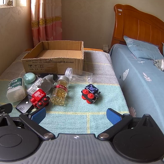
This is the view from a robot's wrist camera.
Which is at a greater distance from the camera, the spot at pixel (52, 33) or the spot at pixel (21, 48)?
=> spot at pixel (52, 33)
Is it the spot at pixel (130, 95) or the spot at pixel (135, 113) that's closer to the camera?
=> spot at pixel (135, 113)
camera to the spot at pixel (147, 143) distance pls
Use inches. Number only.
=> 1.6
What distance is there between the spot at pixel (135, 113) and the spot at pixel (21, 48) (inches)? Number only.
=> 39.1
Figure out whether the spot at pixel (148, 109) or the spot at pixel (104, 106) is nearer the camera.
=> spot at pixel (104, 106)
